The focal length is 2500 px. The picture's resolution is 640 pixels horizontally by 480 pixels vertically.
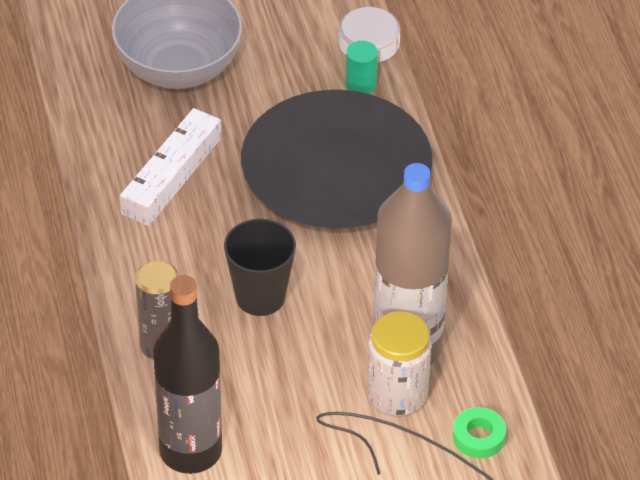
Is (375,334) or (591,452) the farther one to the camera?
(591,452)

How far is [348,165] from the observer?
331.5cm

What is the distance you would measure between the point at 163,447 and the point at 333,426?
0.21 metres

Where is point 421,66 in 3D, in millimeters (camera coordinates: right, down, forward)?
(184, -315, 4535)

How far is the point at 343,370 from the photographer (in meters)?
3.09

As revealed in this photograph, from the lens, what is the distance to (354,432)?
3.02 meters

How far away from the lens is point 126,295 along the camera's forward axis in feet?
10.38

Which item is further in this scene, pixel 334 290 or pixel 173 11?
pixel 173 11

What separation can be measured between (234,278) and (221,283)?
0.08 m

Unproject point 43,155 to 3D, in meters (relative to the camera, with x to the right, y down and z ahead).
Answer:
(-0.485, -0.148, 4.376)

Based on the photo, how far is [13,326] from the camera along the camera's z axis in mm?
4117

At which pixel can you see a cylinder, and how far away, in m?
[361, 67], 3.369 m

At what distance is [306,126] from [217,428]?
0.57 m

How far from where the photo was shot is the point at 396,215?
2912 mm

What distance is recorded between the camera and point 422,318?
301.7 cm

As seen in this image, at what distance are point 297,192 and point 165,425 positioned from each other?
476 millimetres

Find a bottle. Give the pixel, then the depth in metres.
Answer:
(187, 385), 2.854 metres

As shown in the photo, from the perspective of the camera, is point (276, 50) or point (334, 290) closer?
point (334, 290)

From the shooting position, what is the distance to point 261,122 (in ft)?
10.97
